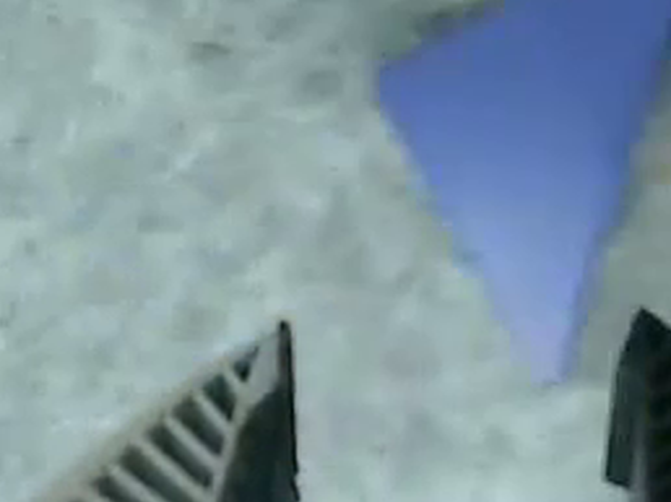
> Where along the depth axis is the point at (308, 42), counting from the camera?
~151 millimetres
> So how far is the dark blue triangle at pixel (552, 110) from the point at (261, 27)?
~39 millimetres
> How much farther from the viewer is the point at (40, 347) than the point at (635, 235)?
~23 millimetres
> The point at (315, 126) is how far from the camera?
~154 millimetres
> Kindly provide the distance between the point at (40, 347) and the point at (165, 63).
~47 millimetres
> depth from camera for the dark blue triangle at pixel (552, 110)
~141 millimetres
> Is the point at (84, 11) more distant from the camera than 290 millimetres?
no
